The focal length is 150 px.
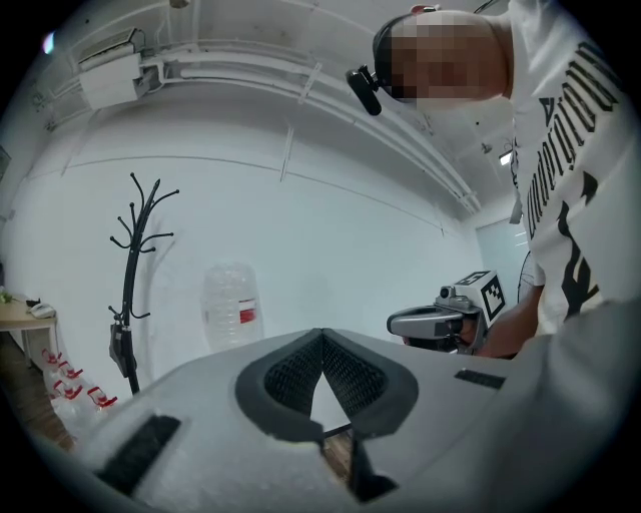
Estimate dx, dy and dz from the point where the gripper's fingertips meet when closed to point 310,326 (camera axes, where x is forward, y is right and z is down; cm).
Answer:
(84.6, -7.2, 42.5)

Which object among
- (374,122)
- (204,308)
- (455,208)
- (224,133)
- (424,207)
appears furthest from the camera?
(455,208)

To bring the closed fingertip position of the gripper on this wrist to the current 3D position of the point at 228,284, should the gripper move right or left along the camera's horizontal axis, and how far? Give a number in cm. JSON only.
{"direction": "left", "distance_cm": 40.3}

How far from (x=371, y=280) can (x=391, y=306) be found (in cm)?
33.2

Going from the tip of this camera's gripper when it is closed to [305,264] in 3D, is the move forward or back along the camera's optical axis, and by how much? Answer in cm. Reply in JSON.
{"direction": "forward", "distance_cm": 93.1}

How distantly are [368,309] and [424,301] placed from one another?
32.90 inches

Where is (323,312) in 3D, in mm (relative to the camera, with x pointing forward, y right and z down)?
(1010, 17, 398)

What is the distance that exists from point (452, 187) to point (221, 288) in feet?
9.518

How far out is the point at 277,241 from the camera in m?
0.997

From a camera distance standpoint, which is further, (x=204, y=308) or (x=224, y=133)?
(x=224, y=133)

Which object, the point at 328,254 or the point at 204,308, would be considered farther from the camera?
the point at 328,254

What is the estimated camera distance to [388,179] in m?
1.623

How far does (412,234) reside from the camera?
1.589m

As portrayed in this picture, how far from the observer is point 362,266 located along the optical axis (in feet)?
3.998

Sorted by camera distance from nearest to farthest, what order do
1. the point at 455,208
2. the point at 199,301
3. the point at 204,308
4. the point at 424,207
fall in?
the point at 204,308, the point at 199,301, the point at 424,207, the point at 455,208

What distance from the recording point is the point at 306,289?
39.54 inches

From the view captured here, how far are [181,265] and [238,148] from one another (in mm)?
995

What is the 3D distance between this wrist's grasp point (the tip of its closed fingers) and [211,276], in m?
0.666

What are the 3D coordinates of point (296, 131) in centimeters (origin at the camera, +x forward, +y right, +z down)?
(126.7, -23.8, -124.2)

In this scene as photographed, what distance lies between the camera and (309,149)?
1274mm

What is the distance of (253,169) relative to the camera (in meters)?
1.029

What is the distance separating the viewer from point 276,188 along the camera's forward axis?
1073 mm

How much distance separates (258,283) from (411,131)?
1.973 metres

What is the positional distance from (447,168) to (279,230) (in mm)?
2182

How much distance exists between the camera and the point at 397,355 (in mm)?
68

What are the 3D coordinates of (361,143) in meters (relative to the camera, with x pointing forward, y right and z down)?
(1.581, 0.497, -1.367)
